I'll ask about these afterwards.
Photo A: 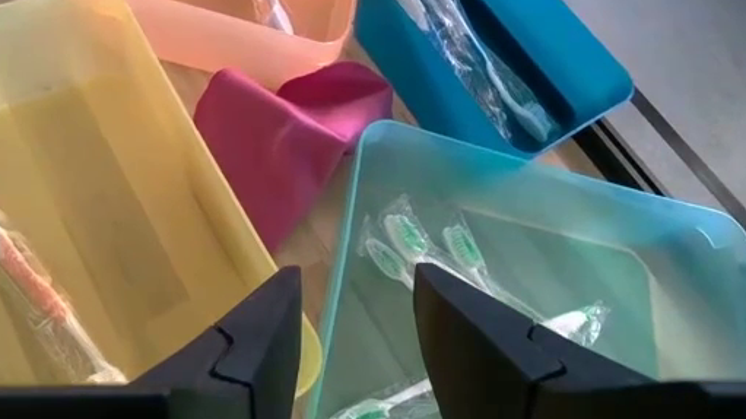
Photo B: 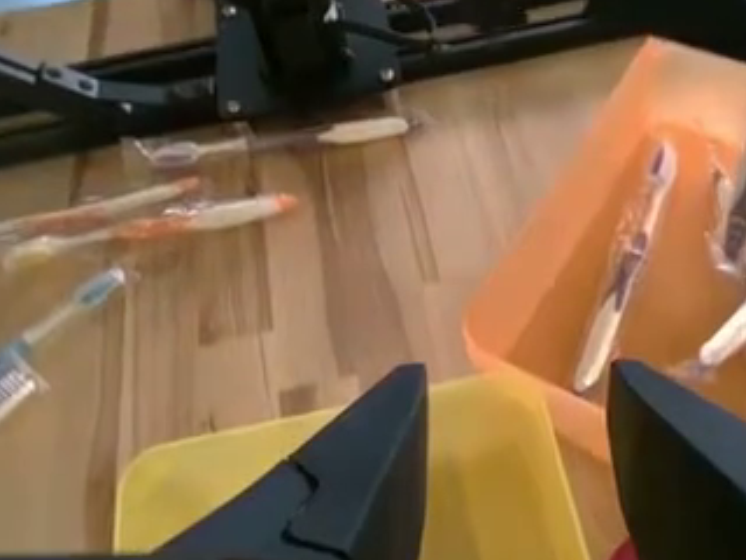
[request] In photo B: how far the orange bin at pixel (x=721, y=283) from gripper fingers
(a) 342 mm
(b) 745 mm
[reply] a
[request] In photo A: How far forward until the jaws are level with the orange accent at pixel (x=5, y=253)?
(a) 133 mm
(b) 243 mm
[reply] a
